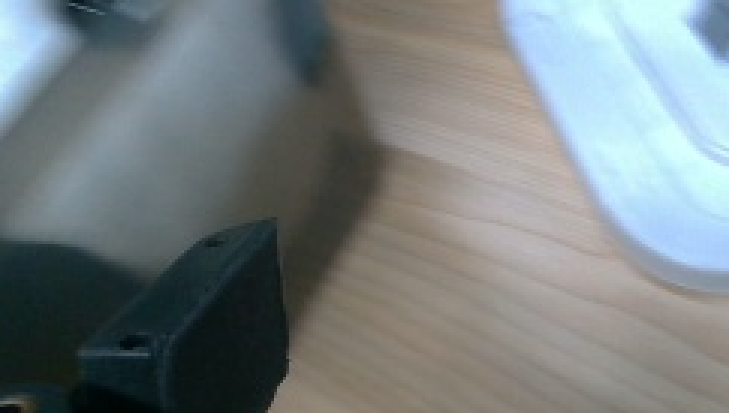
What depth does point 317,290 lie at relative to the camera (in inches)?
9.20

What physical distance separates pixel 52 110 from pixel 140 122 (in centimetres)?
1.8

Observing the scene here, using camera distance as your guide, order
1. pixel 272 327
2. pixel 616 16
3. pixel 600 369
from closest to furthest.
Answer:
pixel 272 327, pixel 600 369, pixel 616 16

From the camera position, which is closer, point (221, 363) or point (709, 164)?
point (221, 363)

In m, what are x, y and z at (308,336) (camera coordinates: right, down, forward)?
(-0.018, 0.044, 0.225)

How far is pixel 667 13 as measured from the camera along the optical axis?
23.8 cm

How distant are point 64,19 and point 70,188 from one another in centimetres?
4.4

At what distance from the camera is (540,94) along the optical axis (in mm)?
243

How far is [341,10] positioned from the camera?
30.5 centimetres

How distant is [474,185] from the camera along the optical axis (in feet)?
0.77

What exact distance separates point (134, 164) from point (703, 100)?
18.0 centimetres

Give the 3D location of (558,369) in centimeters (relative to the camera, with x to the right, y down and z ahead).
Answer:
(5.9, 4.9, 19.0)

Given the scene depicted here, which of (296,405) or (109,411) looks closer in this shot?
(109,411)

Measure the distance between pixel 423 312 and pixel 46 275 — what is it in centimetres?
11.5

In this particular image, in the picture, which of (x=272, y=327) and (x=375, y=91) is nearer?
(x=272, y=327)

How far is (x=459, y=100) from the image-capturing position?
25.5 cm

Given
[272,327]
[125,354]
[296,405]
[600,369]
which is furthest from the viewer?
[296,405]

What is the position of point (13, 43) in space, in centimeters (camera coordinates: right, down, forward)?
(-7.9, -3.7, 16.3)

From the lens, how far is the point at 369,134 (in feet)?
0.86

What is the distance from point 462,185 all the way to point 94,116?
12.6 centimetres

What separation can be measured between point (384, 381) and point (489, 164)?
0.281 feet

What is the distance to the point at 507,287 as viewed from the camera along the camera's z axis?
209 millimetres

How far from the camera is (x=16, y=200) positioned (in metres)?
0.14
